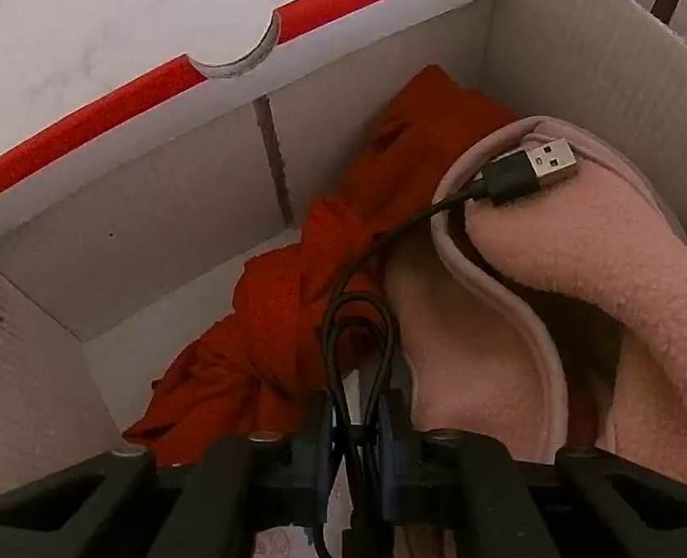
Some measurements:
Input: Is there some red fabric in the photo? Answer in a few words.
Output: Yes, there is.
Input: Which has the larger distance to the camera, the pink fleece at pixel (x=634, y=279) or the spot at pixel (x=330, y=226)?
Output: the spot at pixel (x=330, y=226)
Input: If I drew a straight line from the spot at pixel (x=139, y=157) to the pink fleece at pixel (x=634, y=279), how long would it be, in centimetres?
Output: My estimate is 14.1 cm.
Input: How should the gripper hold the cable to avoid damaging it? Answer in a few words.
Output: Gently, by the bundled loops.
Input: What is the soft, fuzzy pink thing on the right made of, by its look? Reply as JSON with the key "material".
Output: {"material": "fleece fabric"}
